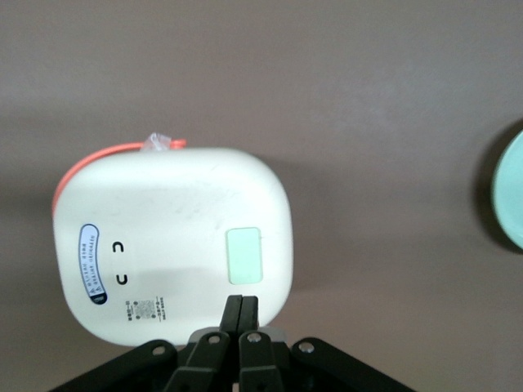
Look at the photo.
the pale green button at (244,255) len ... 1.6 inches.
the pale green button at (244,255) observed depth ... 8.8 inches.
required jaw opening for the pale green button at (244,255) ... 1.0 inches.
